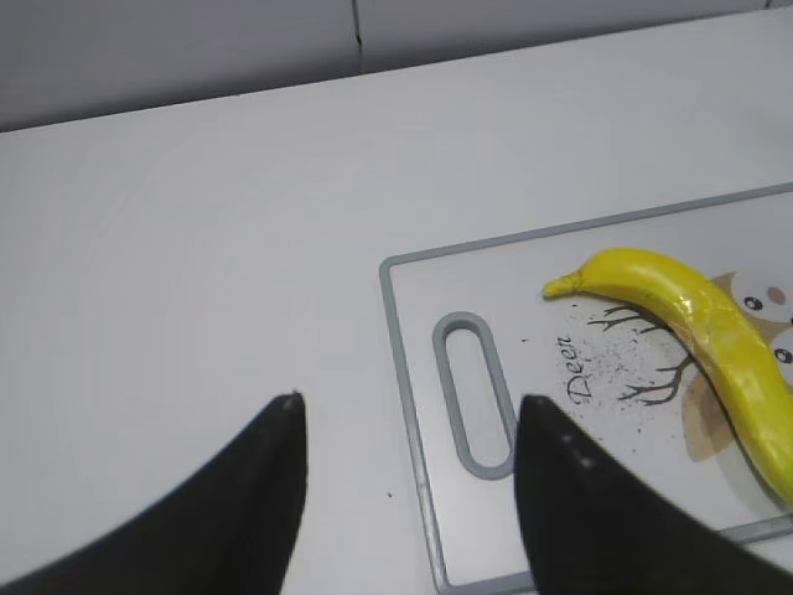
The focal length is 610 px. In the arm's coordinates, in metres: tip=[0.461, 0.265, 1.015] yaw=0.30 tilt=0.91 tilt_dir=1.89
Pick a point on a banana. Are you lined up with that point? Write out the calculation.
Banana: pixel (667, 288)
Where the gripper would land if lowered straight down: (414, 580)
Offset right in the picture ≈ 0.160 m
Offset up in the picture ≈ 0.161 m
Picture right, in the arm's axes = (cos(yaw), sin(yaw)) = (cos(0.30), sin(0.30)) = (0.955, 0.296)
Picture up, in the arm's axes = (-sin(yaw), cos(yaw)) = (-0.296, 0.955)
Move = offset right × picture right + offset up × picture up = 0.160 × (0.955, 0.296) + 0.161 × (-0.296, 0.955) = (0.105, 0.201) m
Goal = tip + move = (0.461, 0.265) + (0.105, 0.201) = (0.566, 0.466) m
Length of the move = √(0.105² + 0.201²) = 0.227 m
Lined up (within 0.02 m)? 0.227 ≥ 0.02, so no
